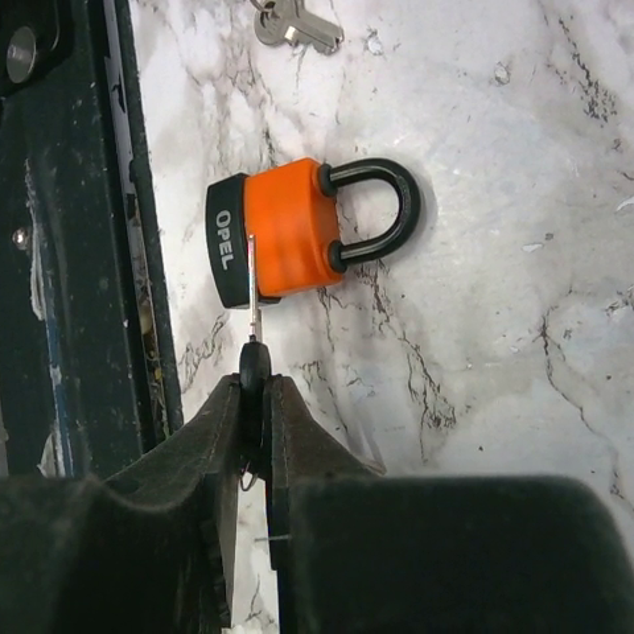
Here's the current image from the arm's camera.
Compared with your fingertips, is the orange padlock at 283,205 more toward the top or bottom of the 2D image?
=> Top.
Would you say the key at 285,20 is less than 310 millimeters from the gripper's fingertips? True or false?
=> True.
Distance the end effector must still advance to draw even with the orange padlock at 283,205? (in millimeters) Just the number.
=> 55
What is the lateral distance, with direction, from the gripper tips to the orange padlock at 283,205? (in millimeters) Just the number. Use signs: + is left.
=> -6
